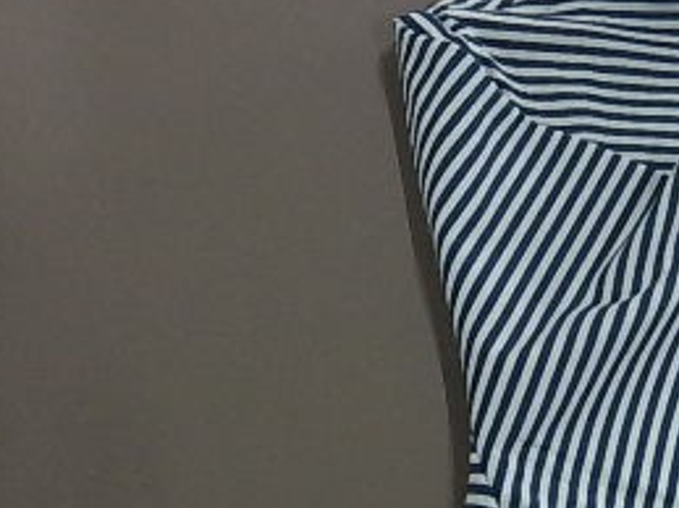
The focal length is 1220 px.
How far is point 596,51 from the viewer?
1.440 feet

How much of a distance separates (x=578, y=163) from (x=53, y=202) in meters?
0.175

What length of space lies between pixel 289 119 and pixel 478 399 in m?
0.120

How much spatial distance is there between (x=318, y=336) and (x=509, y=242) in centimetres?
7.1

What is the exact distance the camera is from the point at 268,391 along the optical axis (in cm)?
38.9

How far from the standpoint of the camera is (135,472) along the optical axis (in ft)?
1.242

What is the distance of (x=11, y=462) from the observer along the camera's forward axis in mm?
380

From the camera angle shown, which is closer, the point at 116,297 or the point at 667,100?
the point at 116,297

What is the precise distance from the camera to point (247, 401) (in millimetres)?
388

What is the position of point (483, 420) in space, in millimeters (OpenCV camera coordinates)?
(45, 52, 379)

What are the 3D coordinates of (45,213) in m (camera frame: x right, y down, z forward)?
(-0.094, -0.012, 0.415)

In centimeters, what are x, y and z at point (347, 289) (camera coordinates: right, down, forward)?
(0.3, 1.2, 40.4)

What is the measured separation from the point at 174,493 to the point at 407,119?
0.497ft

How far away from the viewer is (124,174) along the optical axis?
421 mm

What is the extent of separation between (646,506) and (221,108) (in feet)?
0.644

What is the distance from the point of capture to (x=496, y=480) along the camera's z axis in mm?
369

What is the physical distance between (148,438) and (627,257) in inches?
6.49

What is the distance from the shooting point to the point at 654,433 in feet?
1.235

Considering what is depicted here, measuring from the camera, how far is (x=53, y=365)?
0.394 m
